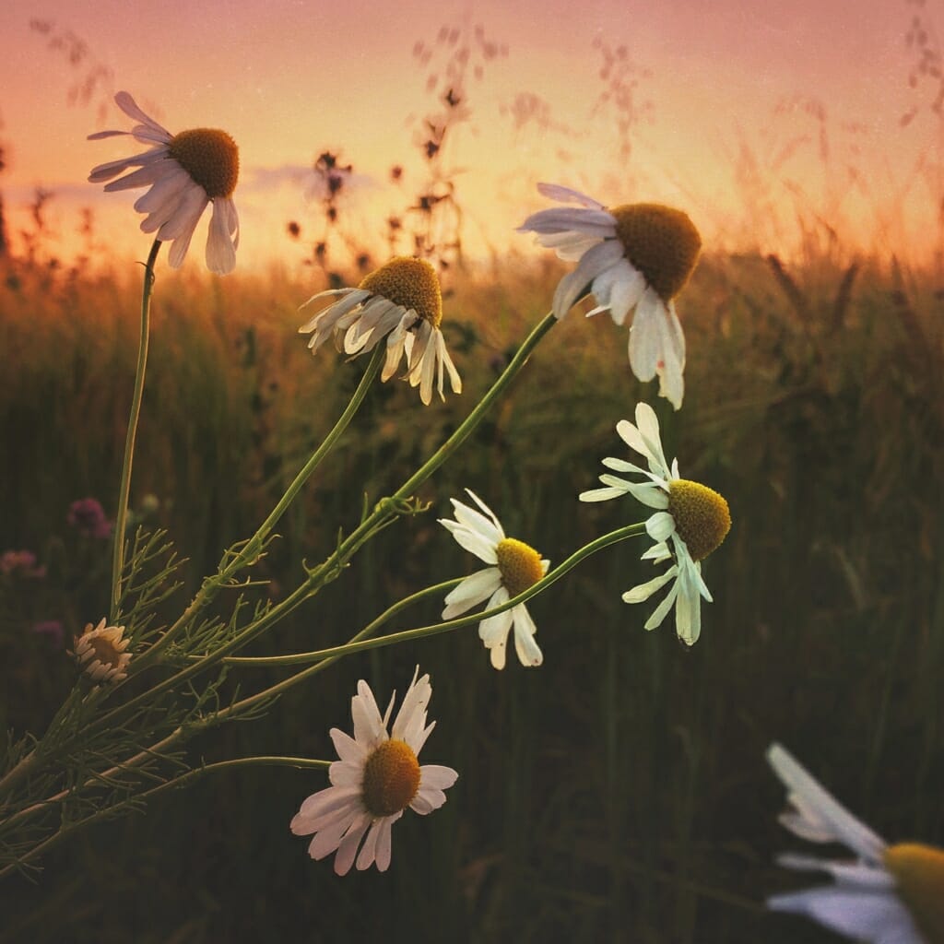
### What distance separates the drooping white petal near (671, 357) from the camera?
The depth is 0.16 m.

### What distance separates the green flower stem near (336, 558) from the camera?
The depth is 0.17 m.

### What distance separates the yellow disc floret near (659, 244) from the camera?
The depth is 0.17 m.

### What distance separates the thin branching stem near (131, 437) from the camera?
The depth is 0.17 m.

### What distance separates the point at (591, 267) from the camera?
The depth is 0.17 m.

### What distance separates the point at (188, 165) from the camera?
The depth is 0.18 m.

